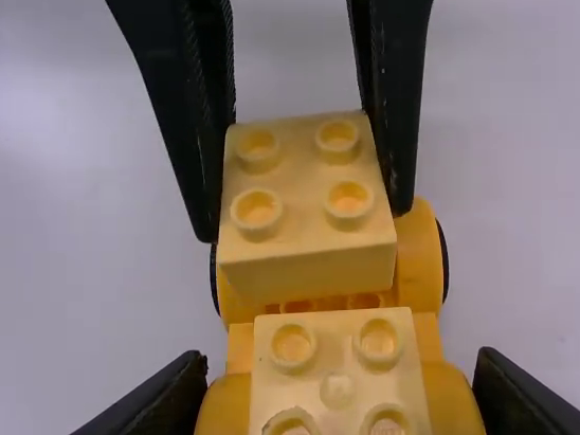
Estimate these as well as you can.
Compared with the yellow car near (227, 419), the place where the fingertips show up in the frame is higher.
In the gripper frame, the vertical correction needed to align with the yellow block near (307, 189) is 1.6 inches up.
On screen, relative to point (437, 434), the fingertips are higher.
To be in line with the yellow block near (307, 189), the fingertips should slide 0.3 inches to the left.
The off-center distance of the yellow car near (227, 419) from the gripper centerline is 0.8 inches to the left.
